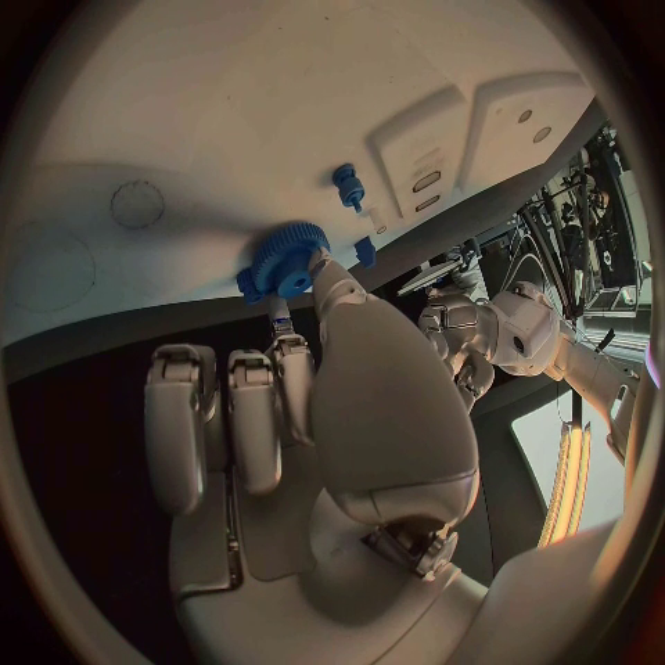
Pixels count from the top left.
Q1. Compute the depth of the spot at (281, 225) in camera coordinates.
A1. Roughly 11.2 cm.

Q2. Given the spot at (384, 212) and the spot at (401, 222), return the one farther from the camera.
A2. Farther: the spot at (401, 222)

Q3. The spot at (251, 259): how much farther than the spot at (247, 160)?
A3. Around 7.2 cm, I think.

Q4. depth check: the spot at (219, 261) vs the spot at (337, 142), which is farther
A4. Probably the spot at (219, 261).

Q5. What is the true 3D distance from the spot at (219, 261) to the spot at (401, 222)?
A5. approx 17.8 cm

